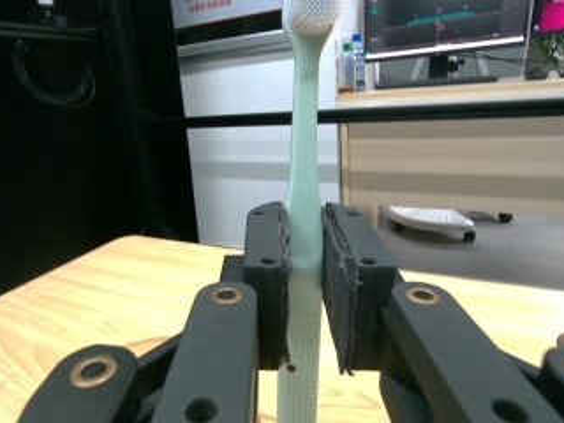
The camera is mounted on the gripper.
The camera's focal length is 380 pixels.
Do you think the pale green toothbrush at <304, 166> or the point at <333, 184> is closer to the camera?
pale green toothbrush at <304, 166>

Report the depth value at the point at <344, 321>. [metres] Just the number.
0.08

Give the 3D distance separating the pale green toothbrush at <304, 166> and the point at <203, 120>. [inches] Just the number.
51

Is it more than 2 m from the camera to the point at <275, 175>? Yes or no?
no

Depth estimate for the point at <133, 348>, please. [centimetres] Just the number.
32

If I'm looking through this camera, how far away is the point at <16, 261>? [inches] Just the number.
48

